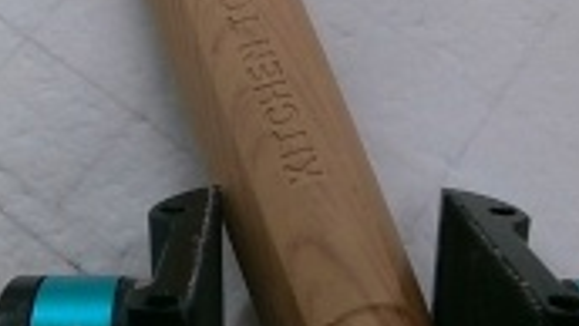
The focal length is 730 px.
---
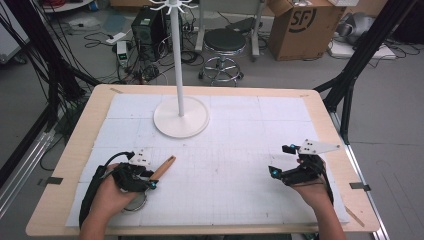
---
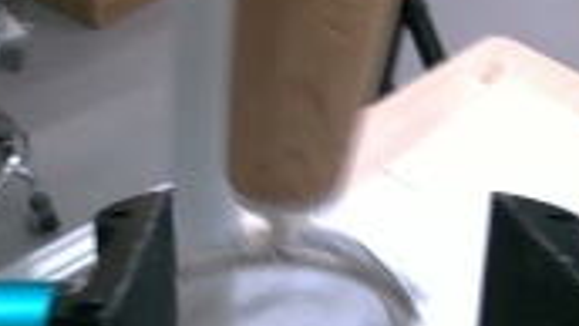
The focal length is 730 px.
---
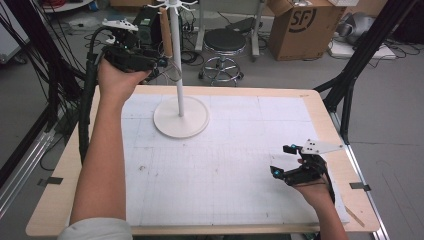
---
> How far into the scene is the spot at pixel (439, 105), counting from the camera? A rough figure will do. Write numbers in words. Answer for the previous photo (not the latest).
Sixty-eight centimetres.
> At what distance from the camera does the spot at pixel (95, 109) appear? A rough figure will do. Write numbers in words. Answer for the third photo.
One hundred sixty-seven centimetres.
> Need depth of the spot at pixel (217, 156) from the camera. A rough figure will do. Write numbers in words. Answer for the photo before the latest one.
Eighteen centimetres.
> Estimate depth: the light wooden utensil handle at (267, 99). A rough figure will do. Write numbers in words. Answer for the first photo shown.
Nine centimetres.
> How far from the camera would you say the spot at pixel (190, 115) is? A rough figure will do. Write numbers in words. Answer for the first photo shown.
Twelve centimetres.
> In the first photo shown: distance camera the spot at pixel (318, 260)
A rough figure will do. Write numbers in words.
Nine centimetres.
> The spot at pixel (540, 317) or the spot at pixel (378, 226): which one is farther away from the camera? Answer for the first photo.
The spot at pixel (378, 226).
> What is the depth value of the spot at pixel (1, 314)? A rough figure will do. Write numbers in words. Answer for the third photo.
Eight centimetres.
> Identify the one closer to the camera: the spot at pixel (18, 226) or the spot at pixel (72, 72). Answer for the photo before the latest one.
The spot at pixel (18, 226).
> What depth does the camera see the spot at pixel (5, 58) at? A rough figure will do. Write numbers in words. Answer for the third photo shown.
One hundred seventy-three centimetres.
